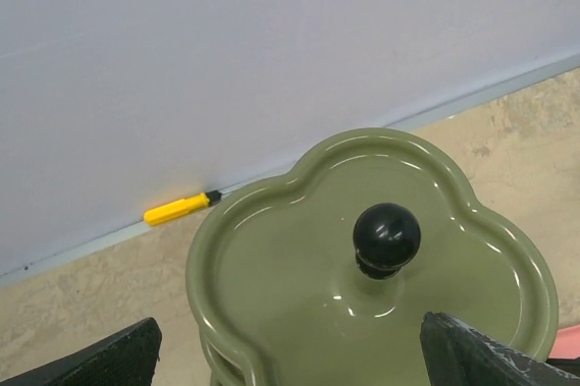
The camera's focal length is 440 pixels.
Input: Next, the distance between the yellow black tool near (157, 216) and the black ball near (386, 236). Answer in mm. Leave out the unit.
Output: 431
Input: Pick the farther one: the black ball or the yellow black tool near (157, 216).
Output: yellow black tool
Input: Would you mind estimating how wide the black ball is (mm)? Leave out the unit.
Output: 32
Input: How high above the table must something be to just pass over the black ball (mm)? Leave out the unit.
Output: 316
